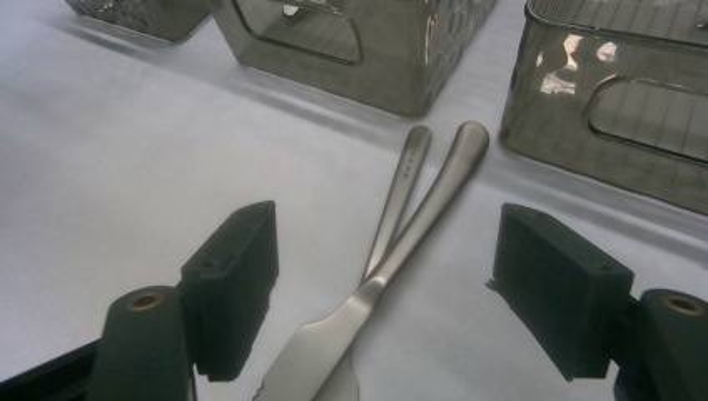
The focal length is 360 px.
Of the steel knife at (418, 219) and point (439, 111), the shallower in depth is the steel knife at (418, 219).
The photo places point (379, 44) at a depth of 17.6 cm.
The fork at (401, 182) sits 19.2 cm from the camera.
Point (543, 371) has a depth from the camera of 14.0 cm.
Comparing point (620, 328) with point (398, 284), the nearer to the camera is point (620, 328).
By my estimate, point (211, 226) is 19.8 cm from the camera.
